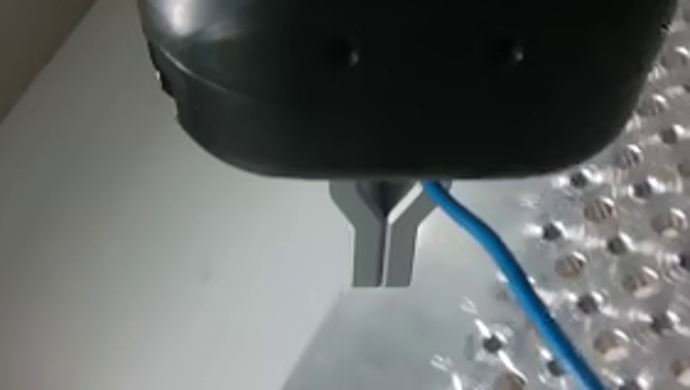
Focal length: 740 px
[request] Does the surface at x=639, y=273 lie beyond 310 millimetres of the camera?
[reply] Nope.
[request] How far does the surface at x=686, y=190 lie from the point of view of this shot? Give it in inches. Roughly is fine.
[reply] 8 inches.
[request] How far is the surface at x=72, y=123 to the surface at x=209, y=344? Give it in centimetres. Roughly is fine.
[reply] 98 centimetres.
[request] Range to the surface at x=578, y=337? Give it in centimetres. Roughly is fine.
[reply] 20 centimetres.
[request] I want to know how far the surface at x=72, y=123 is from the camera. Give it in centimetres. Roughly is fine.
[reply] 197 centimetres.
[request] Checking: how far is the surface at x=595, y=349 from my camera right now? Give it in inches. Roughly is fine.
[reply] 8 inches.
